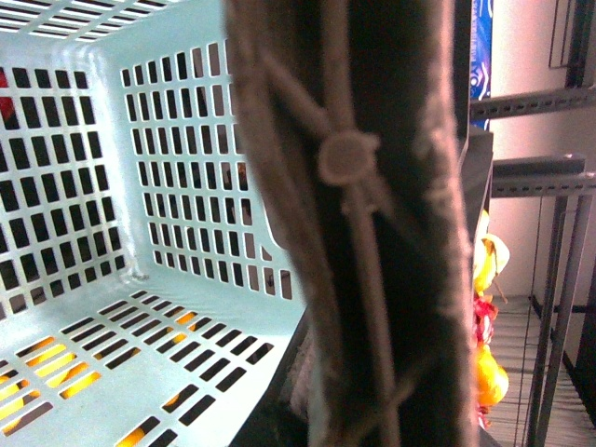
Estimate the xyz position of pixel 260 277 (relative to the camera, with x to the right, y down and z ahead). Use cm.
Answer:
(-3.1, 4.0, 30.5)

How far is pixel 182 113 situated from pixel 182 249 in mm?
118

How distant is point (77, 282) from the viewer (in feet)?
1.02

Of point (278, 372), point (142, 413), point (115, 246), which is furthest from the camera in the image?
point (115, 246)

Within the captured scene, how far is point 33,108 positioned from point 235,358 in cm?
23.4

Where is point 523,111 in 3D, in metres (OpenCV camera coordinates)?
(0.496, -0.258, 0.808)

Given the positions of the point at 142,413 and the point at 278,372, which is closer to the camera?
the point at 278,372

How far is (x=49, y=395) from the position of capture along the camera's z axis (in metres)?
0.24

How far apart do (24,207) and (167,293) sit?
12.6cm

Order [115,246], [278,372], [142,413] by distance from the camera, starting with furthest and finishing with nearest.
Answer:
1. [115,246]
2. [142,413]
3. [278,372]

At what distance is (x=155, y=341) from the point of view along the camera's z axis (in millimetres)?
283

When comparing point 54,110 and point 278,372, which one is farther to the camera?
point 54,110

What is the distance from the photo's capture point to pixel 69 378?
25.2 centimetres

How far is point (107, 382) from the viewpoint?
24.8 cm

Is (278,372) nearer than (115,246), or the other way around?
(278,372)

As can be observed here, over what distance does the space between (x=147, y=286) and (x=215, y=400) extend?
0.475ft

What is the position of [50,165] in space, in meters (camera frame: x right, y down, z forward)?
(-0.189, -0.049, 0.281)

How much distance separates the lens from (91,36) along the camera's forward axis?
269 millimetres

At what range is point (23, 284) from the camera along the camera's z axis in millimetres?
278

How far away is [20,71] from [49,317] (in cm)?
18.4

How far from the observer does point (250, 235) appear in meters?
0.30

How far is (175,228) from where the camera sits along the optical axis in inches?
13.90

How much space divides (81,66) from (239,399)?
10.96 inches
